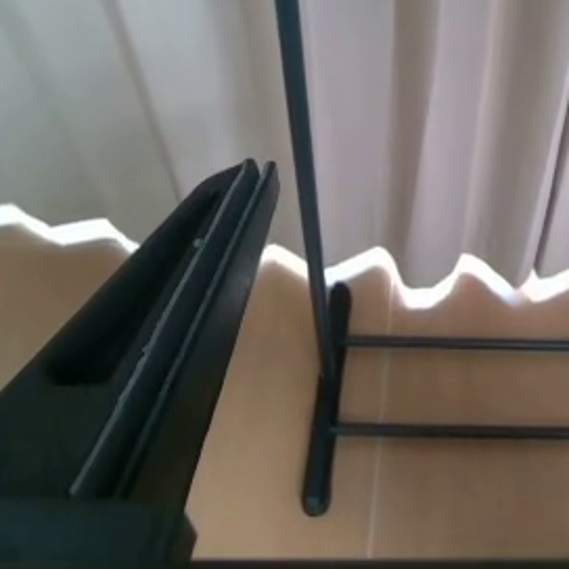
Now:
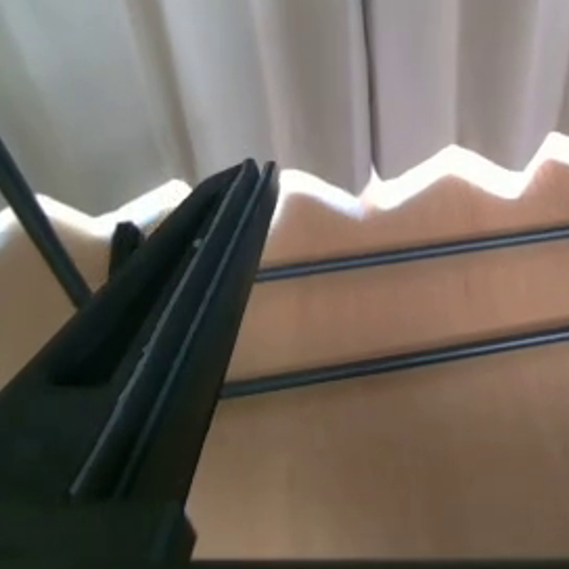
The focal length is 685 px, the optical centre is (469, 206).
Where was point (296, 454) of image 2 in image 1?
[453, 493]
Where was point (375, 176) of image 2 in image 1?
[534, 271]
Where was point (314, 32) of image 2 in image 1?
[516, 168]
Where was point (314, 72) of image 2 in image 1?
[508, 195]
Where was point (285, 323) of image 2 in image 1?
[451, 385]
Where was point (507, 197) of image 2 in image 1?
out of view
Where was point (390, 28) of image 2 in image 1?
out of view
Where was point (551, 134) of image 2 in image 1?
out of view
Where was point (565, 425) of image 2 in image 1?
out of view
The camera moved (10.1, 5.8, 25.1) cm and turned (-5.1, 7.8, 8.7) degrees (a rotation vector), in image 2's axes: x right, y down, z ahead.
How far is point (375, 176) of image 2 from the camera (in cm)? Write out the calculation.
Match in image 1: (534, 271)
Lens distortion: small
Corrected for the turn = (534, 271) rotated by (5.1, -7.8, -8.7) degrees = (445, 206)
Parallax in x = 445 - 375 = 70 px
Pixels from centre = 445 - 469 = -24 px
Depth = (focal length * move right - pixels from centre * move ahead) / parallax = (685 * 10.1 - (-24) * 25.1) / 70 = (6918.5 - (-602.4)) / 70 = 7520.9 / 70 = 107.4 cm
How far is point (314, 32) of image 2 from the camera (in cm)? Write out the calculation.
Match in image 1: (516, 168)
Lens distortion: small
Corrected for the turn = (516, 168) rotated by (5.1, -7.8, -8.7) degrees = (412, 107)
Parallax in x = 412 - 314 = 98 px
Pixels from centre = 412 - 469 = -57 px
Depth = (focal length * move right - pixels from centre * move ahead) / parallax = (685 * 10.1 - (-57) * 25.1) / 98 = (6918.5 - (-1430.7)) / 98 = 8349.2 / 98 = 85.2 cm
